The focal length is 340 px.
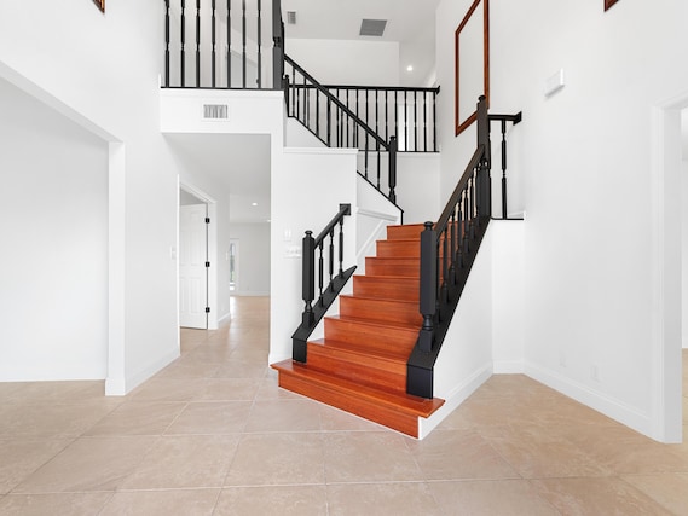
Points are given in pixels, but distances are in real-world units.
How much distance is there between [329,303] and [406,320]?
2.71ft

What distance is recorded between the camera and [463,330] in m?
2.89

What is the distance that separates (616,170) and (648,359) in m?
1.29

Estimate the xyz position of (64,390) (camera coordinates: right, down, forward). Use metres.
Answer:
(-2.51, 1.19, 2.96)

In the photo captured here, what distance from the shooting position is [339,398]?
268cm

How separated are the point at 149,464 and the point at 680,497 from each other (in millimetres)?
2706

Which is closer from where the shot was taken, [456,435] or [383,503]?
[383,503]

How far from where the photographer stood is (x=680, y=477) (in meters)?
1.88

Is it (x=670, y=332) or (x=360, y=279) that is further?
(x=360, y=279)

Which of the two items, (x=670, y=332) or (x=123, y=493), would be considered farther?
(x=670, y=332)

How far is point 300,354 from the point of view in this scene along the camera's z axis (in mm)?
3225

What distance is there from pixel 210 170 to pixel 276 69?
7.18 feet

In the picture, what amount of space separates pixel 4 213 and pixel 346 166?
344cm

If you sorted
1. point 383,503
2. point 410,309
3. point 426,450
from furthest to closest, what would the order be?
1. point 410,309
2. point 426,450
3. point 383,503

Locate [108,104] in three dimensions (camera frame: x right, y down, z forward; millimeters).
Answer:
(-1913, -1244, 2696)

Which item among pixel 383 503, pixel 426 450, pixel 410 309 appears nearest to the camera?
pixel 383 503

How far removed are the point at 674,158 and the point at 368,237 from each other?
2664 mm

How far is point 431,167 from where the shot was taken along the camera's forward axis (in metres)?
5.82

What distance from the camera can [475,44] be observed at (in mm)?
4684

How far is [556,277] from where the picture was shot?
10.2 ft

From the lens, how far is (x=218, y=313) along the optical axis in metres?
6.00

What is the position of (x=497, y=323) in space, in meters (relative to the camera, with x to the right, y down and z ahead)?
(1.51, 0.65, 3.50)

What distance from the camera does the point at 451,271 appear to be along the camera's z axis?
2.94 meters
